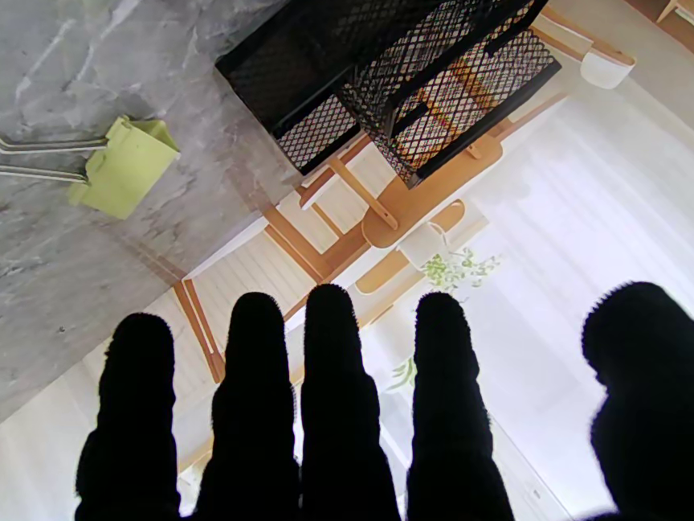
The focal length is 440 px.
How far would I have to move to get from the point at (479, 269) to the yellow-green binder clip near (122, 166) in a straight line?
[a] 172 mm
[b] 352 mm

b

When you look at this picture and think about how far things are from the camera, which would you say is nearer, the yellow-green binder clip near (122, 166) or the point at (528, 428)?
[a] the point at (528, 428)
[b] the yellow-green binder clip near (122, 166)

b

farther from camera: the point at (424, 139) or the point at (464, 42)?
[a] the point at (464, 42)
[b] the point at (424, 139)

b

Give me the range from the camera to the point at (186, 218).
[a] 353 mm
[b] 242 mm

a

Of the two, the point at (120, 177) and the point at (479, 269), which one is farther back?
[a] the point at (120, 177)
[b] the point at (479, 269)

b

